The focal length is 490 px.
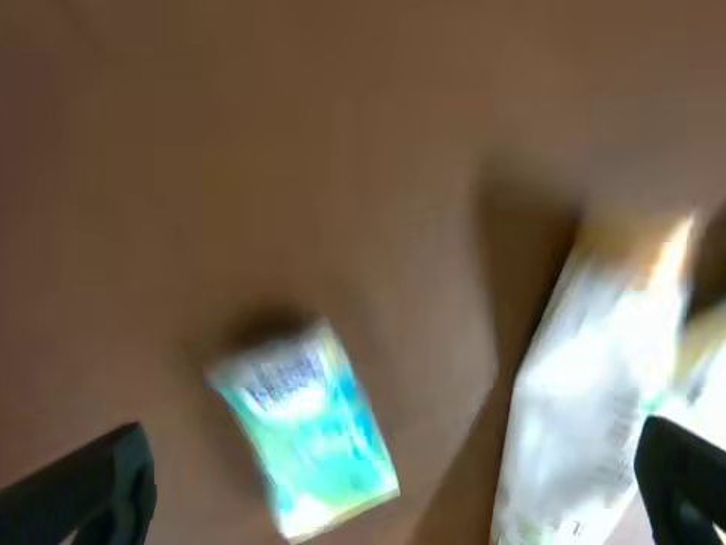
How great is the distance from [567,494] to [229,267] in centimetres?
18.3

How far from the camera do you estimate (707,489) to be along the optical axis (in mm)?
69

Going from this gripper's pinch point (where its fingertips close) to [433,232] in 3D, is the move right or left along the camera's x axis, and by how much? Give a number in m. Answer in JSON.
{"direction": "right", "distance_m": 0.025}

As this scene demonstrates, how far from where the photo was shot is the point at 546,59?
21.9 centimetres

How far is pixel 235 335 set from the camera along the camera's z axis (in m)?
0.20

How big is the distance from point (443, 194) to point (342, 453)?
0.12m

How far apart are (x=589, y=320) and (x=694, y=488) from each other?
15.0 cm

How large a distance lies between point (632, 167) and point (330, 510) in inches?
8.30

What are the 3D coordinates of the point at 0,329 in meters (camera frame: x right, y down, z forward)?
(-0.131, 0.021, 0.186)

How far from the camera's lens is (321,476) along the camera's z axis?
0.19 metres

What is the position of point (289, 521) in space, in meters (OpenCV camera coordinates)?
(-0.028, 0.094, 0.188)

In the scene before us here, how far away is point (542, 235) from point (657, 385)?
8.9 cm

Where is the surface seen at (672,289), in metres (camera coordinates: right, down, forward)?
(0.133, 0.007, 0.201)

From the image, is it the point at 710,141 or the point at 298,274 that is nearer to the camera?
the point at 298,274

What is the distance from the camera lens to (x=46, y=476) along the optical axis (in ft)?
0.25

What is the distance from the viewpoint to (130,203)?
19.1 centimetres

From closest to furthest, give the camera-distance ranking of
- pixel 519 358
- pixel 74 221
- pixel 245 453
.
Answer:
pixel 74 221 < pixel 245 453 < pixel 519 358

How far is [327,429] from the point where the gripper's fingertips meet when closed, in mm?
95

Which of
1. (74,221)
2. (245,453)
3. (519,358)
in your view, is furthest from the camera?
(519,358)

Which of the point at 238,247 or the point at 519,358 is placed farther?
the point at 519,358

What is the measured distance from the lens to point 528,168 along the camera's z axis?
0.733 feet

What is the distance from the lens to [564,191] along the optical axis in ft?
0.75

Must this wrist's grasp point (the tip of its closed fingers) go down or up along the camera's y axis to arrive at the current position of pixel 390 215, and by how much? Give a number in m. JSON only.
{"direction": "up", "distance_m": 0.058}

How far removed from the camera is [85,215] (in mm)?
188

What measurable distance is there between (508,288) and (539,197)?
0.04 metres

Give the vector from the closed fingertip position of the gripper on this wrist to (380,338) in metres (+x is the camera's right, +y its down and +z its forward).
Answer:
(0.002, -0.005, 0.122)

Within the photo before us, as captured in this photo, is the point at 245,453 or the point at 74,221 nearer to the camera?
the point at 74,221
